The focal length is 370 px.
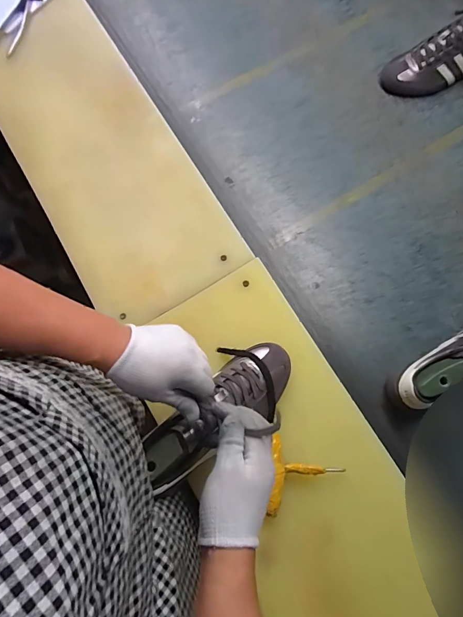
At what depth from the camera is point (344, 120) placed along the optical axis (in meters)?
0.761

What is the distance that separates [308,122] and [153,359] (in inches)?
24.49

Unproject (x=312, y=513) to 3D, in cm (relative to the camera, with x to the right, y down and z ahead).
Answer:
(12.1, 30.4, 54.6)

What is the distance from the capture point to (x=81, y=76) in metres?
0.785

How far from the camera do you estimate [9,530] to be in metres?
0.217

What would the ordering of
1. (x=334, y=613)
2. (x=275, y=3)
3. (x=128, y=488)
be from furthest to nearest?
(x=275, y=3) > (x=334, y=613) > (x=128, y=488)

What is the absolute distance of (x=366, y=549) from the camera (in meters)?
0.510

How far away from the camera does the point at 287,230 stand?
69.7 cm

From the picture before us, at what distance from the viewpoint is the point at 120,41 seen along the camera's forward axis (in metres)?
0.863

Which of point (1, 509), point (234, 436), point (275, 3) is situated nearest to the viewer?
point (1, 509)

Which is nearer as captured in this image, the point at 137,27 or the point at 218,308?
the point at 218,308

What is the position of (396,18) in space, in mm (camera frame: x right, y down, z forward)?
(385, -674, 837)

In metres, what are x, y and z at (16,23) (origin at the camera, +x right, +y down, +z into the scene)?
(-0.446, -0.597, 0.810)

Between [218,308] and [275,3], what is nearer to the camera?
[218,308]

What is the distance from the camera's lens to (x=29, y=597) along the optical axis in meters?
0.205

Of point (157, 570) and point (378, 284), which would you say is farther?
point (378, 284)

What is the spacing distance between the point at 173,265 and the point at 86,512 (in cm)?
43.2

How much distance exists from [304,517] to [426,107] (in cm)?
82.1

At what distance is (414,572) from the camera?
1.583 feet

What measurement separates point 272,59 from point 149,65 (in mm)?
270

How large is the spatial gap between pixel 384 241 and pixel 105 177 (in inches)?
20.99

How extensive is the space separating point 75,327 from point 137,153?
460 mm

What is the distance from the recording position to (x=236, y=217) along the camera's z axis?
71.3 cm
